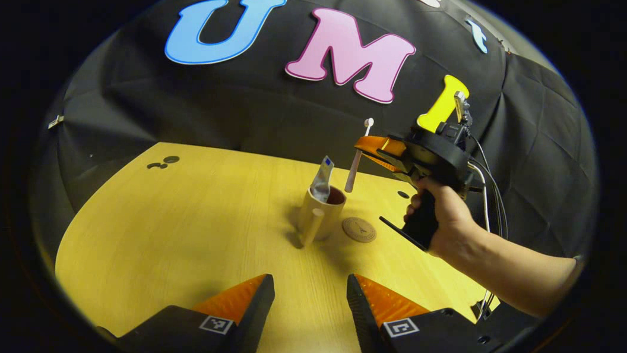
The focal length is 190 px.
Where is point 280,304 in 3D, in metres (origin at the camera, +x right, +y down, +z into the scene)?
(-0.050, 0.211, 0.217)

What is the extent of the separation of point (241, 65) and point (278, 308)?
0.62 meters

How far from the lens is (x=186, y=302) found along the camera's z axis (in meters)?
0.16

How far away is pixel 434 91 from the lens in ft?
1.69

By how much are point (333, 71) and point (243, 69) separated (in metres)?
0.25

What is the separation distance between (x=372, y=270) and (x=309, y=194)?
21.8 centimetres

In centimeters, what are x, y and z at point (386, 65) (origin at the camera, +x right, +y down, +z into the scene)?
(21.9, -39.0, 45.6)

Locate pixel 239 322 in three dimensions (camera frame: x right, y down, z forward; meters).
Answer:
(-0.039, 0.085, 0.065)

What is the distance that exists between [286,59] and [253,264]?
548 mm

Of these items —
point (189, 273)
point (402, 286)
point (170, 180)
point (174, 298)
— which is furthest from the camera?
point (170, 180)

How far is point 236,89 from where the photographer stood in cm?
46.1

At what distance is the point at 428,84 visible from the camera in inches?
19.59

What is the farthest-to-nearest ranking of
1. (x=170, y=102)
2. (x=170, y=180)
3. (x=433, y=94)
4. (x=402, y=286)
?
(x=433, y=94)
(x=170, y=102)
(x=170, y=180)
(x=402, y=286)

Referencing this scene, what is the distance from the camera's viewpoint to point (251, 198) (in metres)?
0.42

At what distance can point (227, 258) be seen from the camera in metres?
0.26

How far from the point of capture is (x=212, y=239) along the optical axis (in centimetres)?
28.6

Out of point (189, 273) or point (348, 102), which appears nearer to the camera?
point (189, 273)

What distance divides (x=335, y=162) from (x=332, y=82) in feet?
1.08

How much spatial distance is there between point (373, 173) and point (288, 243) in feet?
1.84

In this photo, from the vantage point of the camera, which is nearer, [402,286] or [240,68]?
[402,286]

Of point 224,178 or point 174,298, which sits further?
point 224,178

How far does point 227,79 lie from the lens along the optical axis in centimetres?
43.2

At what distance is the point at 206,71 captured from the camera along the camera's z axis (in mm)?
398
